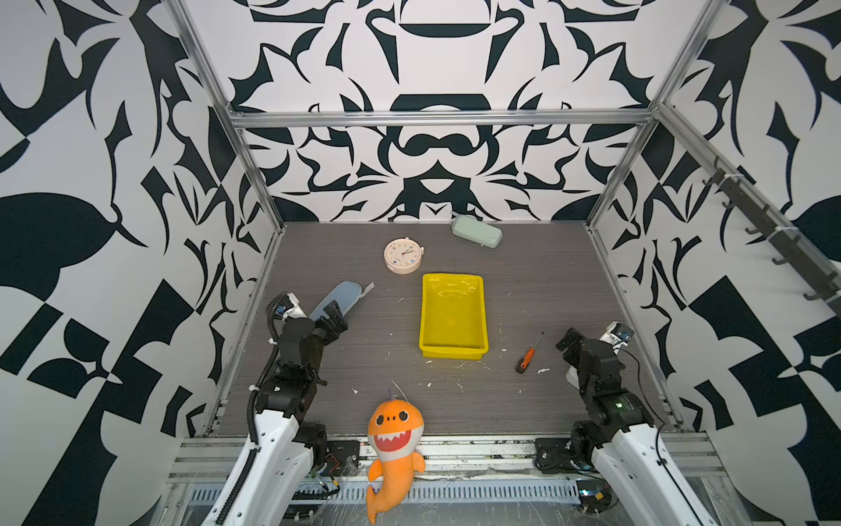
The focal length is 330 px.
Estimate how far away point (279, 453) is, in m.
0.51
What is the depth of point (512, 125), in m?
1.00
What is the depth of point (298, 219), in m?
1.28
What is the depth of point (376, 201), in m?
1.22
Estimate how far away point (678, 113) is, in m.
0.87
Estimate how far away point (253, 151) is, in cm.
104.8
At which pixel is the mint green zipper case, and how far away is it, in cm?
(489, 235), 117.4 cm
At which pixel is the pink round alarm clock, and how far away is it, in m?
(403, 256), 1.102 m
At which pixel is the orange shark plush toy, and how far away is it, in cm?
(396, 427), 71.6 cm
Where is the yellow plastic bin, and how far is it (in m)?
(453, 318), 0.994 m
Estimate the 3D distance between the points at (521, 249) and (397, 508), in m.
0.84
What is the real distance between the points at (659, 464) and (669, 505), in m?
0.05
